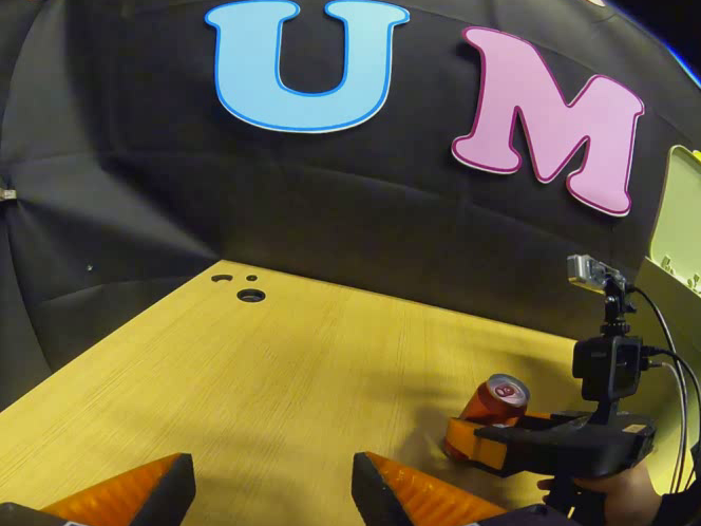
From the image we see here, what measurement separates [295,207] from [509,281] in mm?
431

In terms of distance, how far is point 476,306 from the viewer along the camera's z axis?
651 millimetres

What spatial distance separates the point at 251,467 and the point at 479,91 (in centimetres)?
65.0

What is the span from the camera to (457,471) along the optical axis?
30.4 cm

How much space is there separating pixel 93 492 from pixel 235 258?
2.073ft

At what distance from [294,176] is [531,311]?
54.8 cm

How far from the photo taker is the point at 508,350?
23.31 inches

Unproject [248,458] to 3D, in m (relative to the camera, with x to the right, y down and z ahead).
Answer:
(-0.092, 0.220, 0.271)

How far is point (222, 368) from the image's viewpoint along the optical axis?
1.320 ft

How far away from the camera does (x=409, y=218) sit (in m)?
0.578

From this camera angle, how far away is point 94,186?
52.6cm

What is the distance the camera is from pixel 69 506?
56 mm

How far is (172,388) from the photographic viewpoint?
34.1cm

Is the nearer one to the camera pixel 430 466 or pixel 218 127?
pixel 430 466

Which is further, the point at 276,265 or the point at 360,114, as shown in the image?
the point at 276,265

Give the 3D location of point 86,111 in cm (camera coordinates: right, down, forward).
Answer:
(-48.7, -38.1, 46.2)

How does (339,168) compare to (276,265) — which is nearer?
(339,168)

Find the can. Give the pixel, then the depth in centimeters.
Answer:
(494, 405), 28.7 centimeters
